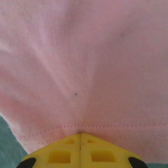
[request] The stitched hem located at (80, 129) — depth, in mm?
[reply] Around 99 millimetres.
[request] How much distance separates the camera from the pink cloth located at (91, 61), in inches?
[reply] Its depth is about 3.6 inches.
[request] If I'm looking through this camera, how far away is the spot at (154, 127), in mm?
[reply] The camera is 92 millimetres from the spot at (154, 127).
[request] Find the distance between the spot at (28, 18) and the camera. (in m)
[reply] Its depth is about 0.090 metres.
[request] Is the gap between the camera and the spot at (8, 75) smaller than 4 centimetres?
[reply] nope
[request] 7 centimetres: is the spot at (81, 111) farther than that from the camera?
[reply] yep
